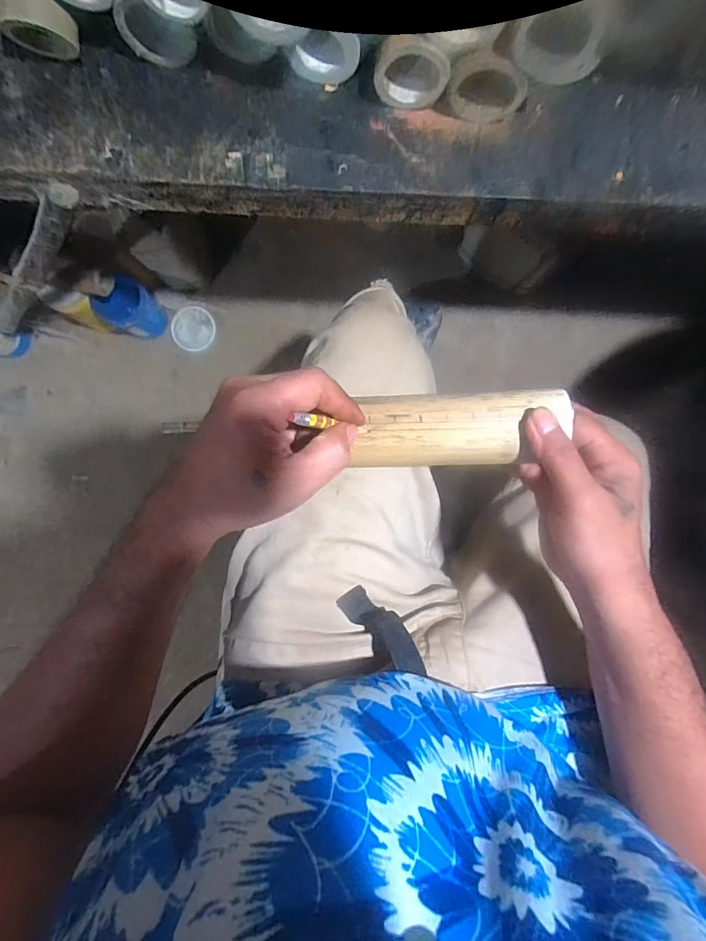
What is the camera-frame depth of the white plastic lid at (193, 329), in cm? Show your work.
Opposite edges: (193, 304), (193, 353)
Physical span parallel to the image plane ≈ 9.8 cm
Apparent span = 353 - 304 = 49 px
Focal length ≈ 430 px
Distance = focal length * physical span / apparent span = 430 * 9.8 / 49 = 86.0 cm
